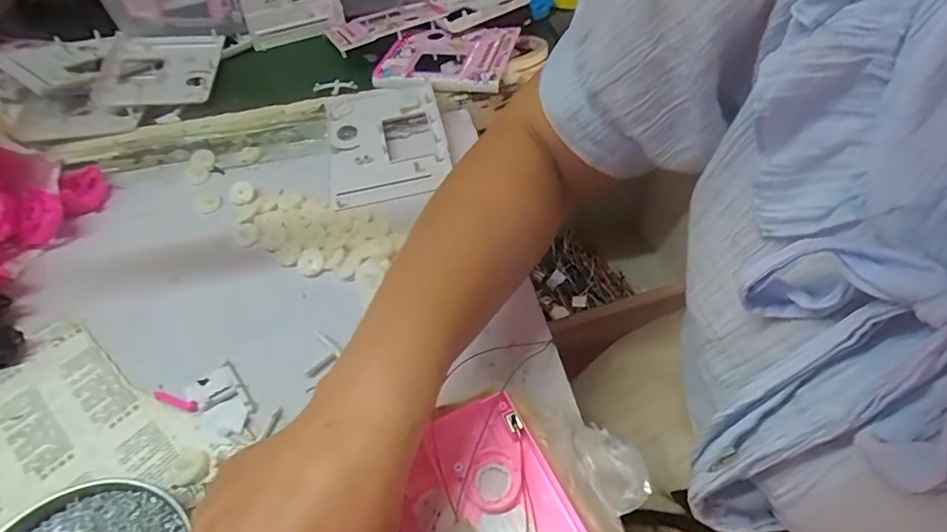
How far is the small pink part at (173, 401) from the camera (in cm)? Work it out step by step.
Edges: (153, 394), (198, 409)
Real size ≈ 3.3 cm
Size in the image = sqrt((198 - 153)^2 + (409 - 394)^2) = 47 px
Focal length ≈ 530 px
Distance from the camera = focal length * real size / size in the image = 530 * 3.3 / 47 = 37.2 cm
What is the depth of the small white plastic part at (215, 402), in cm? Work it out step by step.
Edges: (203, 376), (238, 436)
Real size ≈ 4.8 cm
Size in the image = sqrt((238 - 203)^2 + (436 - 376)^2) = 69 px
Distance from the camera = focal length * real size / size in the image = 530 * 4.8 / 69 = 36.9 cm
